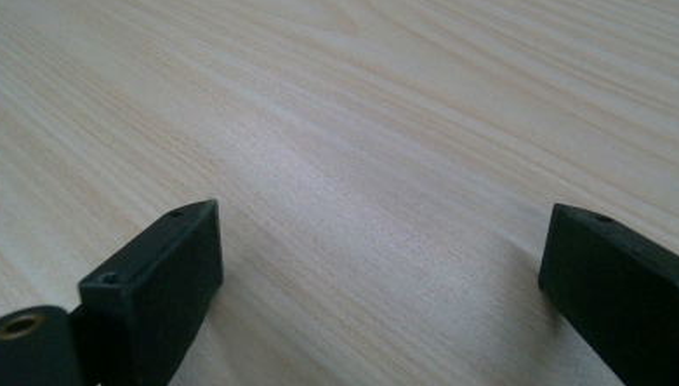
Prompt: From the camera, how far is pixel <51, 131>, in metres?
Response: Measured from the camera, pixel <51, 131> is 0.127 metres away.

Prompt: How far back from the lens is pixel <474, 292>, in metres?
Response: The range from the camera to pixel <474, 292> is 0.099 metres.

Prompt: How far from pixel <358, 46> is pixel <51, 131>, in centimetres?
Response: As the crow flies, pixel <51, 131> to pixel <358, 46> is 11.1 centimetres.

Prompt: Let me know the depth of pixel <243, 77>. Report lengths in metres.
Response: From the viewpoint of this photo, pixel <243, 77> is 0.137 metres away.

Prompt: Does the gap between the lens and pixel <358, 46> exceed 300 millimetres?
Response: No.

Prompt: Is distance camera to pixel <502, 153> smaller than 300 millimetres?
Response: Yes.

